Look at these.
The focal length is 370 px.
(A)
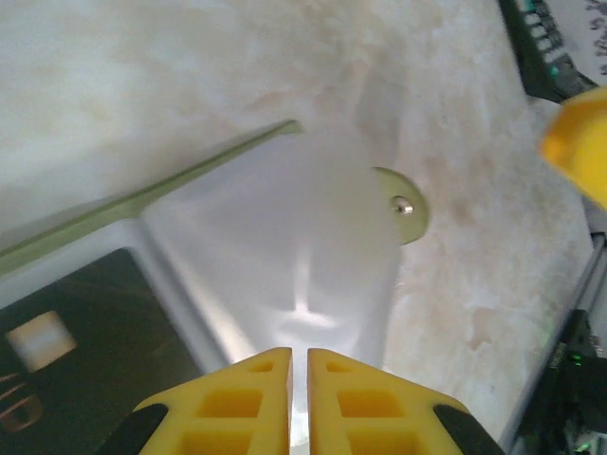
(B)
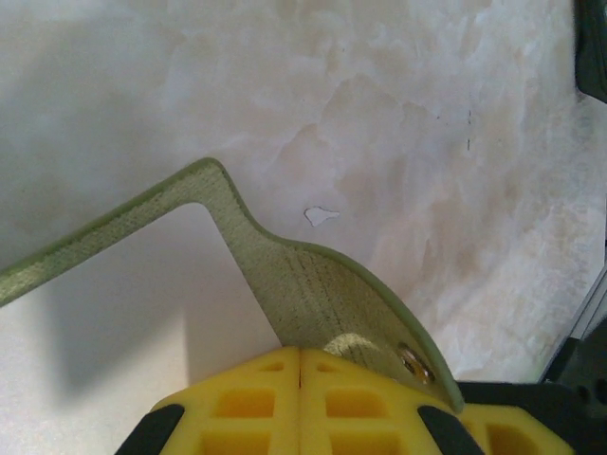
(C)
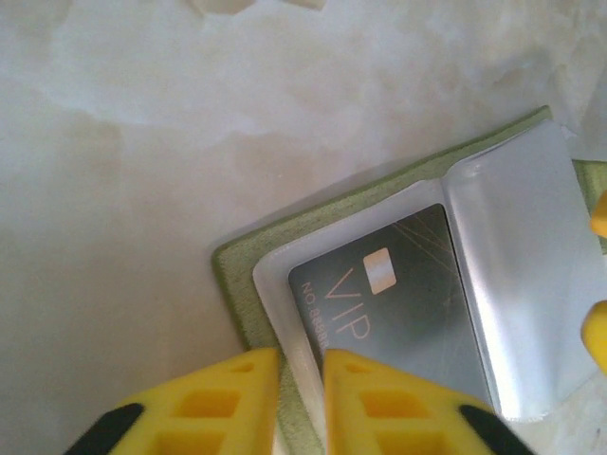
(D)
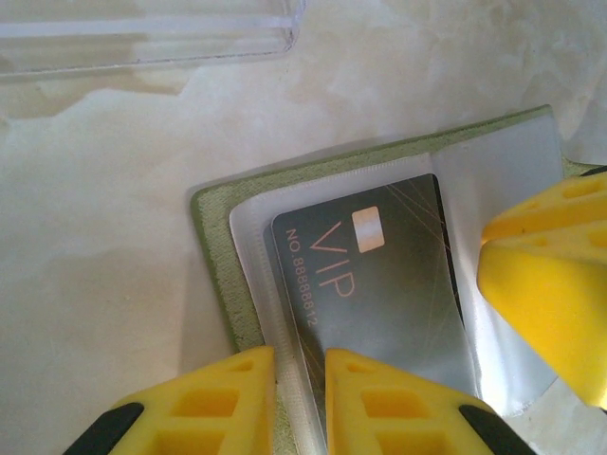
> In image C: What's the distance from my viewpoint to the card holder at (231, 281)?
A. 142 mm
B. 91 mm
B
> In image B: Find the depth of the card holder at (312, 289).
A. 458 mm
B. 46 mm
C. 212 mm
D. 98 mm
D
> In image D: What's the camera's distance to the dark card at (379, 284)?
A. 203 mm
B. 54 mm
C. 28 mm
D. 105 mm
D
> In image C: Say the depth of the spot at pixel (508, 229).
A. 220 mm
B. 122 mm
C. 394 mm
B
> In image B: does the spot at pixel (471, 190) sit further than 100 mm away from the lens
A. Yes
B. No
A
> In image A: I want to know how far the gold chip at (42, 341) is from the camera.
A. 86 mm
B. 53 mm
A
